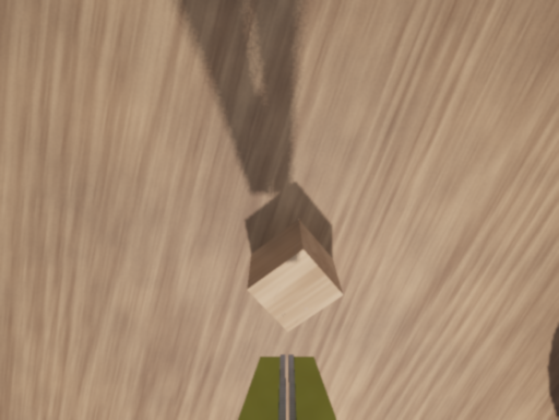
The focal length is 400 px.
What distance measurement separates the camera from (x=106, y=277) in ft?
0.630

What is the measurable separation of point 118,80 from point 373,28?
103 mm

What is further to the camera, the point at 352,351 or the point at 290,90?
the point at 352,351

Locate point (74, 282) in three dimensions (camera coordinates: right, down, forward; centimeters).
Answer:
(-10.0, 3.5, 19.3)

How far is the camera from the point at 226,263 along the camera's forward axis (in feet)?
0.624

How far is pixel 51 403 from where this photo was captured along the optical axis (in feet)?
0.723

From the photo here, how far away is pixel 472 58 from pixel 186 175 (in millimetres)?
127

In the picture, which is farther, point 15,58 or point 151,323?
point 151,323

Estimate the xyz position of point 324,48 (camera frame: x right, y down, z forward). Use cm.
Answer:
(1.8, -6.4, 15.6)

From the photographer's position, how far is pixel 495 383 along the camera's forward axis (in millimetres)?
219

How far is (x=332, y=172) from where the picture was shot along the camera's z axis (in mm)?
175

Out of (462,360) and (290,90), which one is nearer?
(290,90)

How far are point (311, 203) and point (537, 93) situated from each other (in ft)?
0.340

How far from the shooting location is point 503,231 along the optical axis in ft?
0.610

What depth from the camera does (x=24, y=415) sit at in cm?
22.3

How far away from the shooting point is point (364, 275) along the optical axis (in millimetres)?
193

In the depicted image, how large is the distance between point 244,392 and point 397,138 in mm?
157
